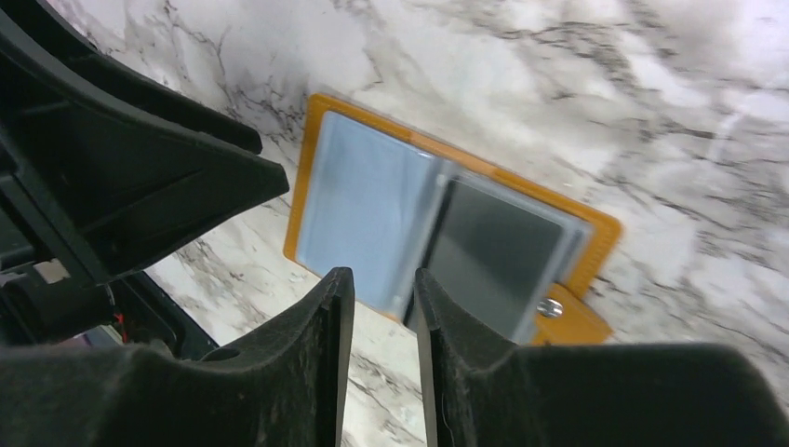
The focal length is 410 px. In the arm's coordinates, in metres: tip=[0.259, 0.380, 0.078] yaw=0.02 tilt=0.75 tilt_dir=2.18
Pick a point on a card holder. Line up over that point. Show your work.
Card holder: at (407, 205)
Spot straight below the gripper: (436, 239)
Offset right in the picture ≈ -0.016 m
Offset up in the picture ≈ 0.015 m
Picture right, in the arm's axes = (cos(yaw), sin(yaw)) = (cos(0.02), sin(0.02)) = (1.000, 0.020)
Picture up, in the arm's axes = (-sin(yaw), cos(yaw)) = (-0.020, 1.000)
Move = offset right × picture right + offset up × picture up = -0.016 × (1.000, 0.020) + 0.015 × (-0.020, 1.000) = (-0.016, 0.015) m
Target = tip + move = (0.259, 0.380) + (-0.016, 0.015) = (0.243, 0.395) m
Length of the move = √((-0.016)² + 0.015²) = 0.022 m
Lined up before moving (within 0.02 m)? 0.022 ≥ 0.02, so no
